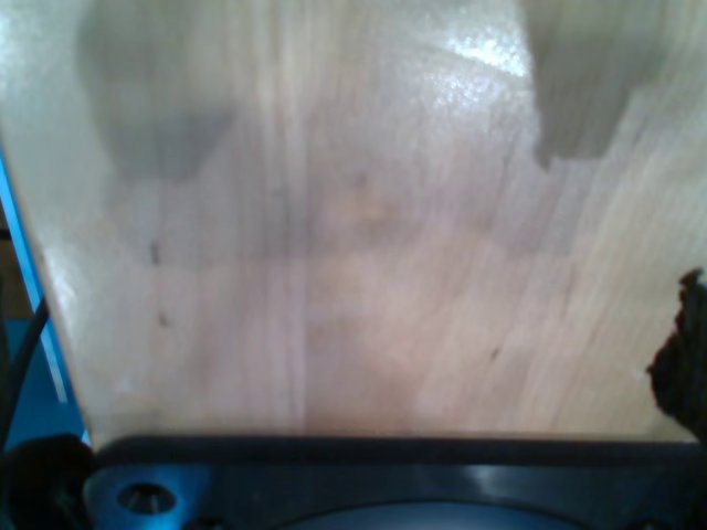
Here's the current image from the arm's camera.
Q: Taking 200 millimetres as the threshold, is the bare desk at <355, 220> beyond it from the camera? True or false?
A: false
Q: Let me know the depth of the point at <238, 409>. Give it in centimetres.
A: The depth is 13.3 centimetres.
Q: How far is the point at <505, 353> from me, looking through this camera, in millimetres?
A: Depth: 125 millimetres.
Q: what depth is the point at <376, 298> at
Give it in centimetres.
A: About 11.6 centimetres from the camera.
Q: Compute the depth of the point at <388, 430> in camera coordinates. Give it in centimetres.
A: About 13.8 centimetres.
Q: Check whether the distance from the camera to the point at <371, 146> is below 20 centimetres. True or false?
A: true
